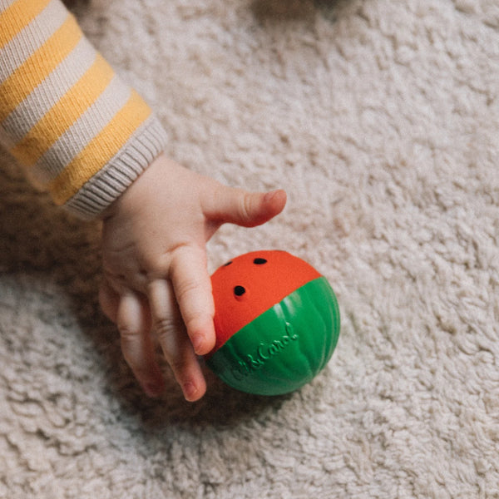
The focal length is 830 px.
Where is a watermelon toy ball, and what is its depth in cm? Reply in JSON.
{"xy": [272, 323], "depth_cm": 32.6}
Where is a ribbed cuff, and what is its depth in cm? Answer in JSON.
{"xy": [119, 171], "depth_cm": 35.0}
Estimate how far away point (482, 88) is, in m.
0.40
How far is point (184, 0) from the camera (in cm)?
41.7
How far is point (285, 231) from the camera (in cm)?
39.6
